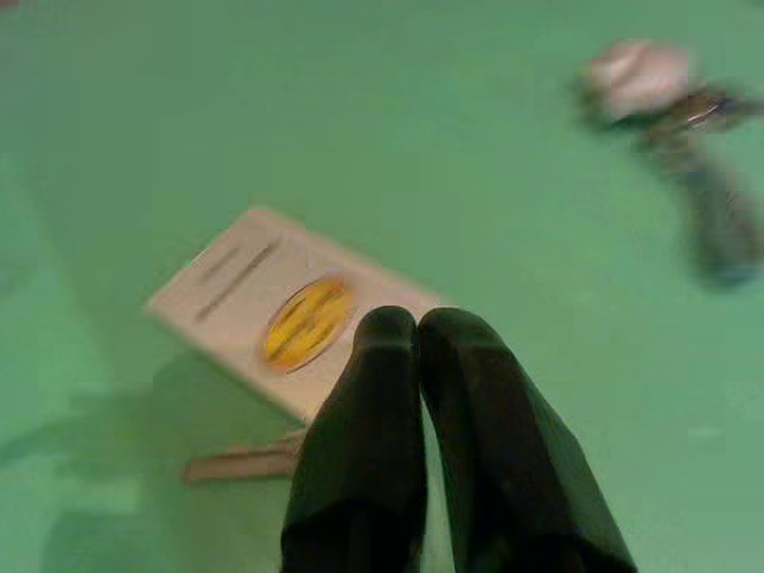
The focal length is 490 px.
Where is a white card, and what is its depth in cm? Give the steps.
Position in the image: (275, 299)
Edge pixels: (241, 376), (337, 246)
Apparent size = sqrt((337 - 241)^2 + (376 - 246)^2) = 162 px
Real size: about 6.1 cm
Depth = focal length * real size / apparent size = 490 * 6.1 / 162 = 18.5 cm
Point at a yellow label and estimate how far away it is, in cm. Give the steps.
Position in the image: (308, 322)
Edge pixels: (267, 364), (347, 285)
Apparent size = sqrt((347 - 267)^2 + (364 - 285)^2) = 112 px
Real size: about 4.0 cm
Depth = focal length * real size / apparent size = 490 * 4.0 / 112 = 17.5 cm
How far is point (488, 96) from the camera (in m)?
0.240
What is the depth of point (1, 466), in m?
0.150
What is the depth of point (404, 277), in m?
0.185
